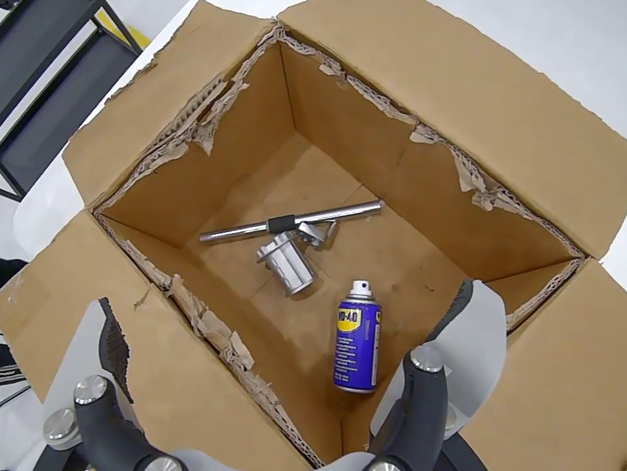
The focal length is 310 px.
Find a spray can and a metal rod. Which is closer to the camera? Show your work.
Spray can: pixel (356, 346), depth ≈ 31.3 cm
Metal rod: pixel (291, 221), depth ≈ 37.5 cm
Compare the depths: 31.3 < 37.5
Closer: spray can
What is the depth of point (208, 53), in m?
0.27
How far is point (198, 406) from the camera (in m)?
0.23
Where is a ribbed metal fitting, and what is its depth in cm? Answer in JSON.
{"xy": [289, 263], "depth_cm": 34.4}
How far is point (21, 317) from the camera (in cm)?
25.2
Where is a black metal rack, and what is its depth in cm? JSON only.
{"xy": [19, 66], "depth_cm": 93.2}
